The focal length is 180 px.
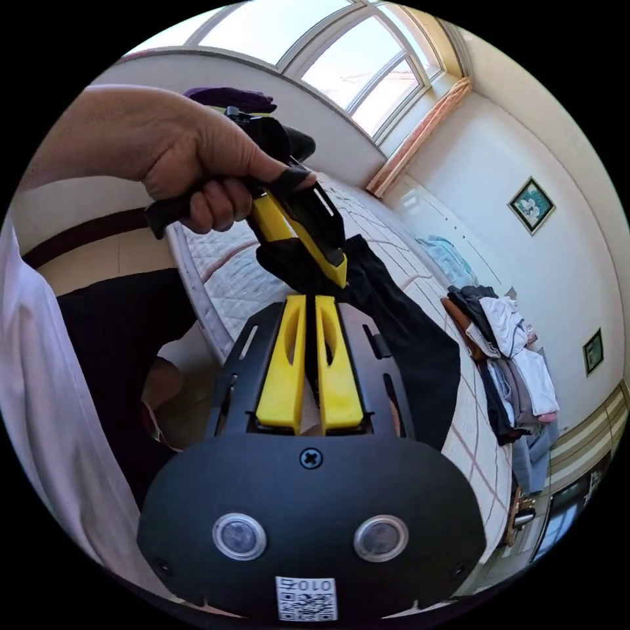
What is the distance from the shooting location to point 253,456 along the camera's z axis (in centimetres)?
4.5

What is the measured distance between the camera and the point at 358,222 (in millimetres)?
734

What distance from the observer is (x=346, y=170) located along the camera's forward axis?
1626 mm

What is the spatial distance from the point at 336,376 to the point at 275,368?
0.088 ft

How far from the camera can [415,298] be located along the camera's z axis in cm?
54.4

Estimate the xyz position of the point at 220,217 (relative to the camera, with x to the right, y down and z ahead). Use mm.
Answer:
(-80, -86, 126)

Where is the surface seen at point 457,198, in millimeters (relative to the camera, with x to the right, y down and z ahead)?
(1779, -1540, 1565)

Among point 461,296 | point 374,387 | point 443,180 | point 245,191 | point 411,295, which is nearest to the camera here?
point 374,387

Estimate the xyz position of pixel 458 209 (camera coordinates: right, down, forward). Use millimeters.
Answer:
(1795, -1414, 1625)

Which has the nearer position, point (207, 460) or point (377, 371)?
point (207, 460)

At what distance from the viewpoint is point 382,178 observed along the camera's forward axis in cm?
181.5

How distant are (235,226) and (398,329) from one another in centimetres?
36.4

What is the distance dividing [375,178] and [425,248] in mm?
1140

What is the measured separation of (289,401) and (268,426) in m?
0.01

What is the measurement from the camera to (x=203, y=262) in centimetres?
27.0

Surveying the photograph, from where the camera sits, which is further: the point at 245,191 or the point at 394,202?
the point at 394,202

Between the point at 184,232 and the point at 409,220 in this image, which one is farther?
the point at 409,220

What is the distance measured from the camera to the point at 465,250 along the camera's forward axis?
1.79 m

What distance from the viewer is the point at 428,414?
256 mm

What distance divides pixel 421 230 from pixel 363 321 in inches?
106.67

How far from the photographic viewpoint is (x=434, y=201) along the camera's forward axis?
179.6cm

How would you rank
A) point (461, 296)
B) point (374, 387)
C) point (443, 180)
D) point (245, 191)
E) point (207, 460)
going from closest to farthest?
1. point (207, 460)
2. point (374, 387)
3. point (245, 191)
4. point (461, 296)
5. point (443, 180)

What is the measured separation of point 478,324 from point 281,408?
0.94 meters
